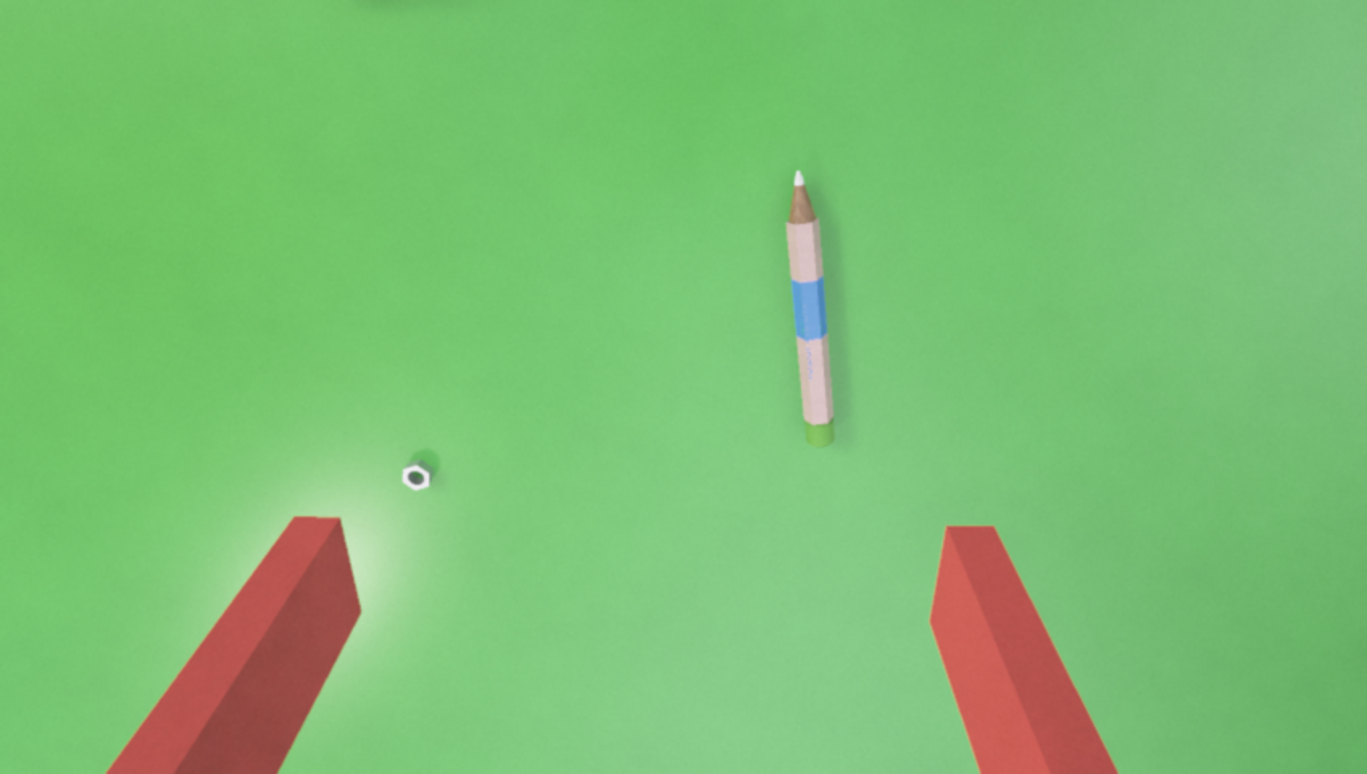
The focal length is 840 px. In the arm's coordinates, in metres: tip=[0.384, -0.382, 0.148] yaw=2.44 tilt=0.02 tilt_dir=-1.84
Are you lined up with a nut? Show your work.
Nut: pixel (413, 479)
Where the gripper would land: (675, 280)
Error right in the image ≈ -0.101 m
Error up in the image ≈ -0.079 m
Image right, in the arm's axes = (cos(yaw), sin(yaw)) = (cos(2.44), sin(2.44)) = (-0.764, 0.645)
Image up, in the arm's axes = (-sin(yaw), cos(yaw)) = (-0.645, -0.764)
Move = error right · image right + error up · image up = -0.101 · (-0.764, 0.645) + (-0.079) · (-0.645, -0.764) = (0.128, -0.005) m
Target = tip + move = (0.384, -0.382) + (0.128, -0.005) = (0.512, -0.387) m
Distance to move = √(0.128² + (-0.005)²) = 0.128 m
Lined up (within 0.02 m)? 0.128 ≥ 0.02, so no
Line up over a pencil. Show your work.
Pencil: pixel (810, 316)
Where the gripper would land: (675, 280)
Error right in the image ≈ 0.045 m
Error up in the image ≈ -0.009 m
Image right, in the arm's axes = (cos(yaw), sin(yaw)) = (cos(2.44), sin(2.44)) = (-0.764, 0.645)
Image up, in the arm's axes = (-sin(yaw), cos(yaw)) = (-0.645, -0.764)
Move = error right · image right + error up · image up = 0.045 · (-0.764, 0.645) + (-0.009) · (-0.645, -0.764) = (-0.029, 0.036) m
Target = tip + move = (0.384, -0.382) + (-0.029, 0.036) = (0.355, -0.346) m
Distance to move = √((-0.029)² + 0.036²) = 0.046 m
Lined up to begin with (within 0.02 m)? 0.046 ≥ 0.02, so no
